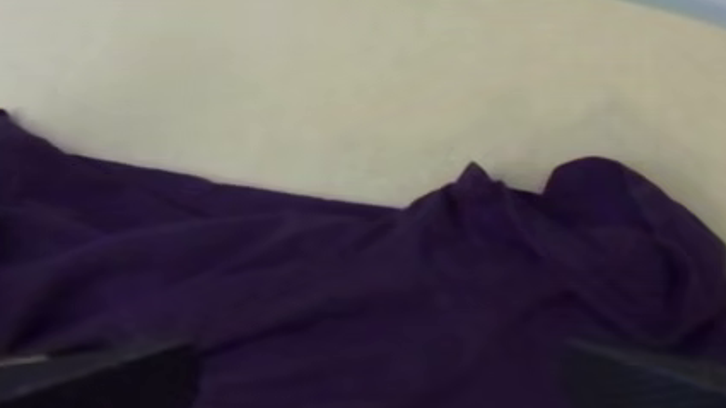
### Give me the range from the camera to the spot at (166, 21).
15.5 inches

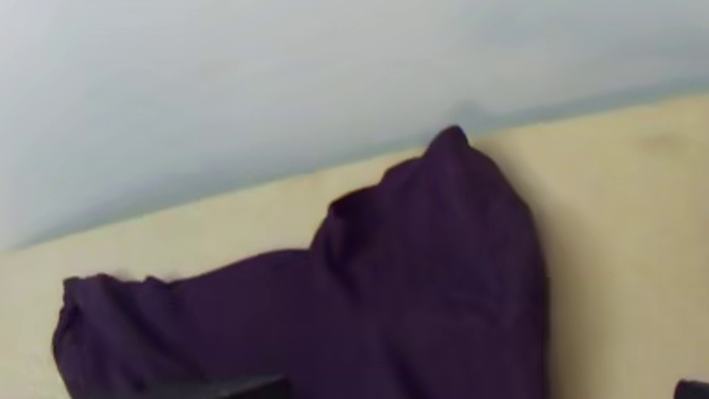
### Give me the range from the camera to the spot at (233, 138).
23.7 inches

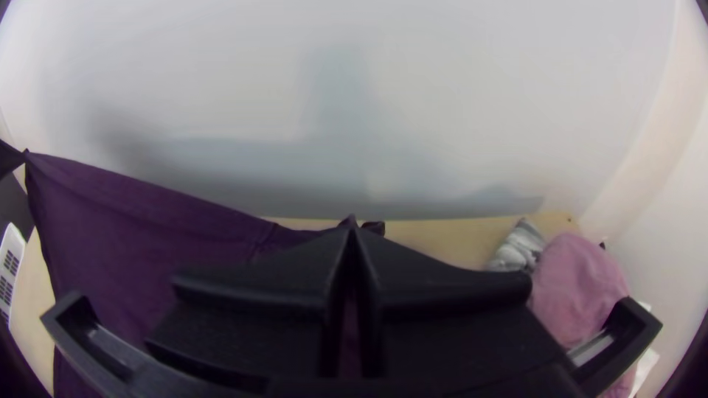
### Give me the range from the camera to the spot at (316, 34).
8.3 inches

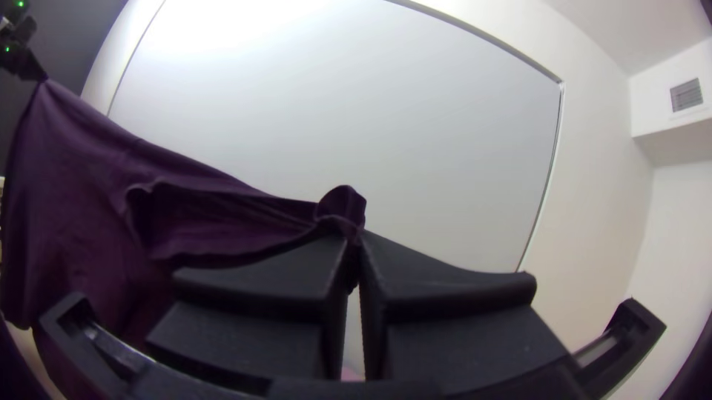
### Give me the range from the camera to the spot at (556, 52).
11.5 inches

